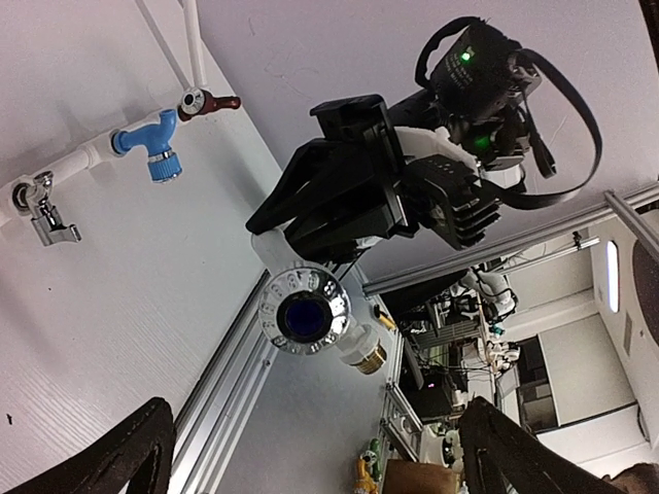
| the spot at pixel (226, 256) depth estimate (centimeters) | 57.4 |
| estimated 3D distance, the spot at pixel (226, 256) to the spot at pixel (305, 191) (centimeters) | 40.3 |
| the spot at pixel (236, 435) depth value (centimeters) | 44.7 |
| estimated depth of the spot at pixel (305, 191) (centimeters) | 20.4 |
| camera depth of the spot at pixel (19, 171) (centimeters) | 29.6 |
